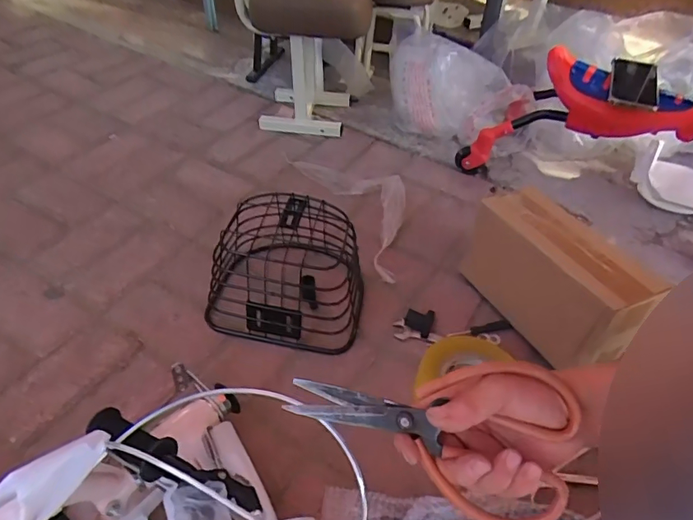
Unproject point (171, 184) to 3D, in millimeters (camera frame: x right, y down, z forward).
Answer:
(-340, -147, 915)

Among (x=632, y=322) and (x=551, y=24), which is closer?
(x=632, y=322)

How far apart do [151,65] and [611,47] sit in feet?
3.708

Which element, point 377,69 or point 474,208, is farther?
point 377,69

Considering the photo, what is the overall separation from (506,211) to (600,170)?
477mm

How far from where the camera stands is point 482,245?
2.674ft

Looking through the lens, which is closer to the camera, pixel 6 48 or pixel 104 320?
pixel 104 320

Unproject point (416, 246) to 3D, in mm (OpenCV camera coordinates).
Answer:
(131, -26, 884)

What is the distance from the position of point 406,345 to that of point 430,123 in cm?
53.9

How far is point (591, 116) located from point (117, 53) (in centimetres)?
125.6

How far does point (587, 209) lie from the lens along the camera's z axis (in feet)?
3.083

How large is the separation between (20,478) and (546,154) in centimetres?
104.1

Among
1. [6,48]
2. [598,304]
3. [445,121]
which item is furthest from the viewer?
[6,48]

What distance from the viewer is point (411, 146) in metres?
1.080

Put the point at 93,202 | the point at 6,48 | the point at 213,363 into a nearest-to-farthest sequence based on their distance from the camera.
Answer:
the point at 213,363 → the point at 93,202 → the point at 6,48

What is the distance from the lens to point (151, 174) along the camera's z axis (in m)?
0.932

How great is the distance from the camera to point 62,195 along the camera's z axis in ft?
3.054

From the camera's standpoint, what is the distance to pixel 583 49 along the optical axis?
982 millimetres

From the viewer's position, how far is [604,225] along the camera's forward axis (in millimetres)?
912

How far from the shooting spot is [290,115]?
1144 millimetres

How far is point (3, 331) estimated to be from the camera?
69.4 cm

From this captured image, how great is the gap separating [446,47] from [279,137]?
0.405 metres

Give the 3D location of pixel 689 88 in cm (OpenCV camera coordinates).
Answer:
(72.2, -36.1, 99.1)
